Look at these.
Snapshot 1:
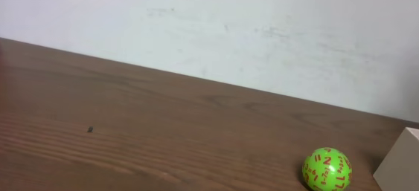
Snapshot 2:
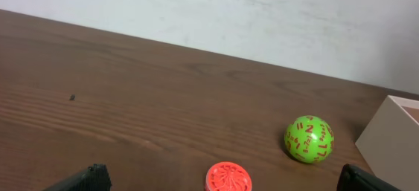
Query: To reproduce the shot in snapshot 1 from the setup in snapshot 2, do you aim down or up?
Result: Up.
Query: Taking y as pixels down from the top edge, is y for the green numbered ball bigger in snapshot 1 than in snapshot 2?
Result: Yes.
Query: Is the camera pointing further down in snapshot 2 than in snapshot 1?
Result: Yes.
